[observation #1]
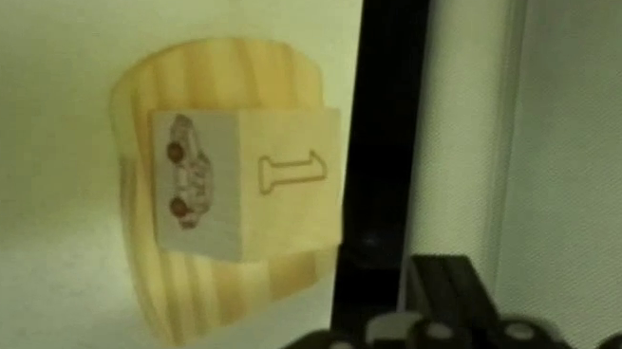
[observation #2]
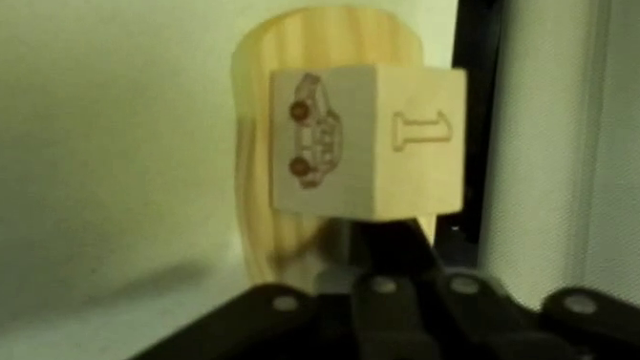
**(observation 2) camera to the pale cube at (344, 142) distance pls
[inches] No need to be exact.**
Depth: 6in.

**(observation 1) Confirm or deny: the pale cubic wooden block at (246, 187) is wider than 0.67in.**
Yes

